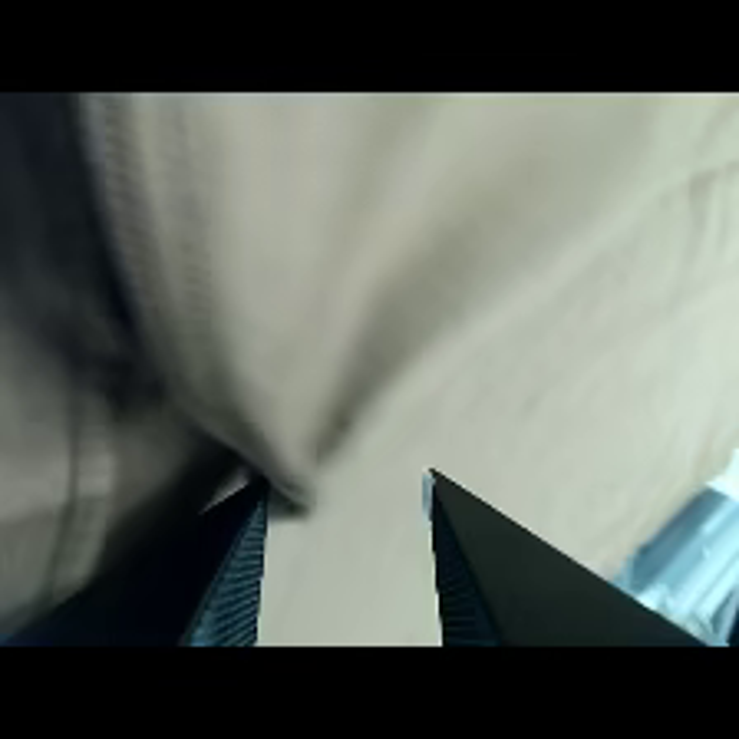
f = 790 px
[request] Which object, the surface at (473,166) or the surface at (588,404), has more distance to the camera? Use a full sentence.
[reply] Of the two, the surface at (473,166) and the surface at (588,404), the farther is the surface at (588,404).
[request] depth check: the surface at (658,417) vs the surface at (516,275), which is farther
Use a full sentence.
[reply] When the surface at (658,417) and the surface at (516,275) are compared by camera distance, the farther is the surface at (658,417).
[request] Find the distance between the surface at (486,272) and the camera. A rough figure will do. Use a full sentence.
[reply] In camera coordinates, the surface at (486,272) has a depth of 25 cm.
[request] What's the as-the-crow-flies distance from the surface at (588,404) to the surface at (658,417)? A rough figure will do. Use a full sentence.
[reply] The distance from the surface at (588,404) to the surface at (658,417) is 10 cm.
